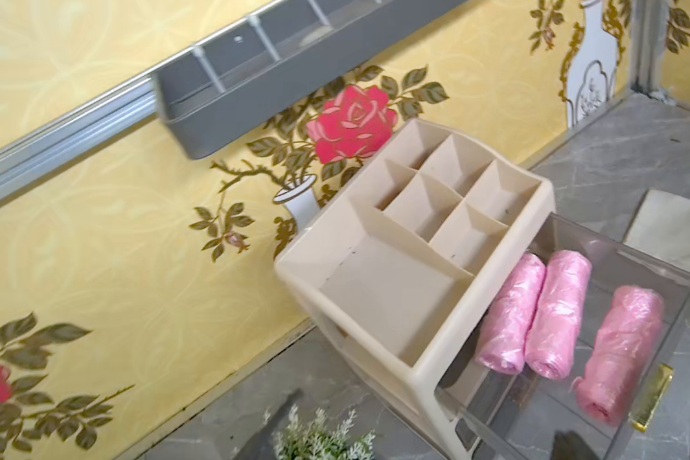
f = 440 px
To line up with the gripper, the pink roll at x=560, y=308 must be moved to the left in this image.
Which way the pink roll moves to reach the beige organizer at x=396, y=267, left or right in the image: left.
